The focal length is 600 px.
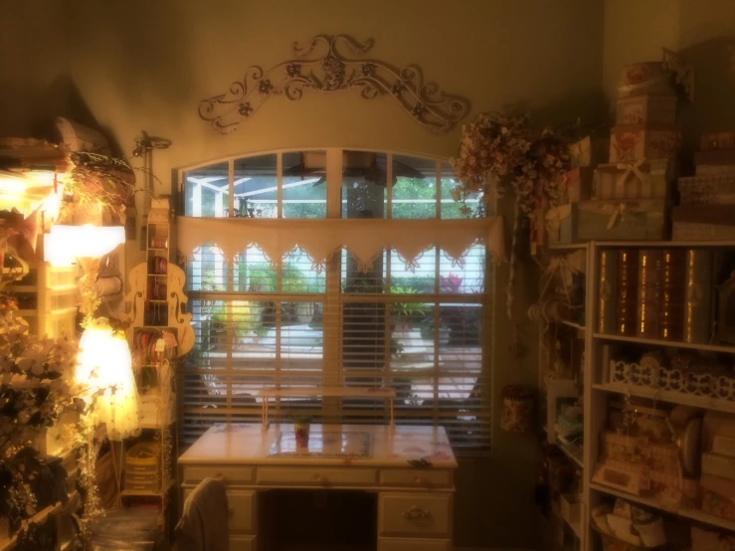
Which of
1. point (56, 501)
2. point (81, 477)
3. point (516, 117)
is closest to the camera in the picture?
point (56, 501)

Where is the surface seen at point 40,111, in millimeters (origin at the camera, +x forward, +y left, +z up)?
(3188, 1726, 863)

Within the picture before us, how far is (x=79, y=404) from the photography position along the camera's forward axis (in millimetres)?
2242

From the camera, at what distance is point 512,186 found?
3.27 meters

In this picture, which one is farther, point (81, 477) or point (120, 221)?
point (120, 221)

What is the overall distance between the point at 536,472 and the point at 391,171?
1900 millimetres

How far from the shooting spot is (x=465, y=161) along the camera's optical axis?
3.14 meters

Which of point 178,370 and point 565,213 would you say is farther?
point 178,370

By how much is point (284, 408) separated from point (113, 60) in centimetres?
223

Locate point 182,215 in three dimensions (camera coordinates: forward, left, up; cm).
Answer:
(351, 108, 35)

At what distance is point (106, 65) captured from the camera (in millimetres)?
3461

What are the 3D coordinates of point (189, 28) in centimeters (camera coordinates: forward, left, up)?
(344, 101, 141)

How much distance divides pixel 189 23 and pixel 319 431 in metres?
2.41

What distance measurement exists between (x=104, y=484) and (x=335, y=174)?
2092mm

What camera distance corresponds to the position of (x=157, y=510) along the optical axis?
128 inches

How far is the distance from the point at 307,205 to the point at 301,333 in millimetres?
746

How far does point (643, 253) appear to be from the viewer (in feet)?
7.81

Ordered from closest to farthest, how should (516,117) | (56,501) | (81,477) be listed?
(56,501)
(81,477)
(516,117)

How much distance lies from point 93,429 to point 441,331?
188cm

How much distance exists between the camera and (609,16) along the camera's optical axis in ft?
10.7

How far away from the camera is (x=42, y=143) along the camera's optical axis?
2566mm

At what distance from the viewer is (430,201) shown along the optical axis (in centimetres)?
349

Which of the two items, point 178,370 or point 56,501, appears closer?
point 56,501
